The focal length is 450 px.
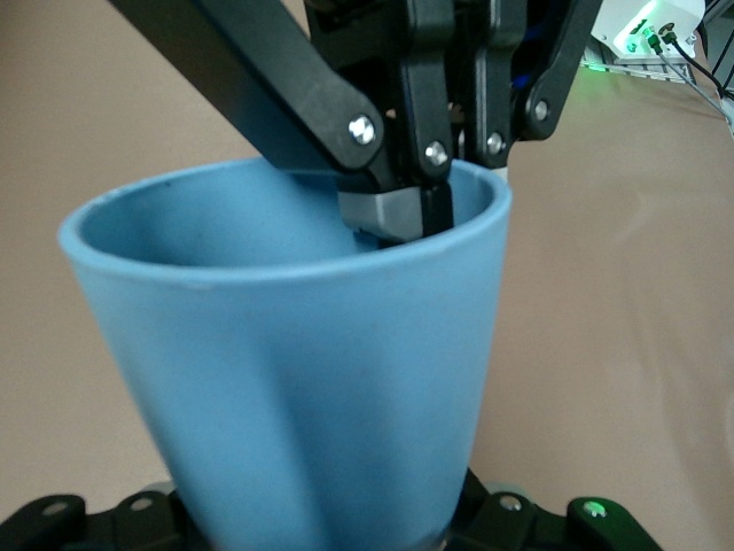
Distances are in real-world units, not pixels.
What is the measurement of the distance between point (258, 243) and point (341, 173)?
0.04m

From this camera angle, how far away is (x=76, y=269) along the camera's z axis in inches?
2.54

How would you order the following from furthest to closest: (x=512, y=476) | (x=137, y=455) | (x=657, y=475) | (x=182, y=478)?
1. (x=657, y=475)
2. (x=512, y=476)
3. (x=137, y=455)
4. (x=182, y=478)

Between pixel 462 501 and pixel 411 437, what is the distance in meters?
0.04

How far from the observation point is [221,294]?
5.5 centimetres

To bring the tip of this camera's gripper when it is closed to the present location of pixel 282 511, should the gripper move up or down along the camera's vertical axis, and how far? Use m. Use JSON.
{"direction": "up", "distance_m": 0.021}

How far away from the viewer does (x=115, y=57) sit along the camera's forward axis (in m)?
0.56

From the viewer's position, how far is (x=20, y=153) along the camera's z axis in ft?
1.62

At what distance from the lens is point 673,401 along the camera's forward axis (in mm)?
532

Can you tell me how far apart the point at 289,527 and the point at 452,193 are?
0.251ft

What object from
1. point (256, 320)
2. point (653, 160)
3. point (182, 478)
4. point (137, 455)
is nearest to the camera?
point (256, 320)

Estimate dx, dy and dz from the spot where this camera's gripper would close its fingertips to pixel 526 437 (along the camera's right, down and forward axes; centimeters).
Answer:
(18.0, 10.9, 31.7)

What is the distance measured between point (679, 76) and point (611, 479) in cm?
68.4

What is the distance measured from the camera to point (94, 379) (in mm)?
425

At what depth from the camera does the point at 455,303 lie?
0.07 meters

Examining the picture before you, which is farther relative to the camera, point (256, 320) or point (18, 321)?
point (18, 321)

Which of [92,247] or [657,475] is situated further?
[657,475]

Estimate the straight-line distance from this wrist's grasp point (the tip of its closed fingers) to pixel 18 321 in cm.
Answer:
42.9

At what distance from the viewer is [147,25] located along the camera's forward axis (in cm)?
7.7

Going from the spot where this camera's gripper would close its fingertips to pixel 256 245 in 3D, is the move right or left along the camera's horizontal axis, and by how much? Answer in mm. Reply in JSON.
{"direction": "left", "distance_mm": 21}

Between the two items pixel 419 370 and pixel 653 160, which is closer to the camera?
pixel 419 370

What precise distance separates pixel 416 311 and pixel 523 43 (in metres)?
0.09

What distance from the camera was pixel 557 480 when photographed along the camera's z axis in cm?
47.0

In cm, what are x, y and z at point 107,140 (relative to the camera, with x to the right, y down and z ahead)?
(-31.0, -16.5, 52.0)

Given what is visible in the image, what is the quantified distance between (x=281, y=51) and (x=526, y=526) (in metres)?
0.11

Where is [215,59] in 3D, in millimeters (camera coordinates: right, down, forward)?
(-26, -37, 73)

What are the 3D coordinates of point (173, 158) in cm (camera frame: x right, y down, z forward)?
(-23.5, -14.5, 52.7)
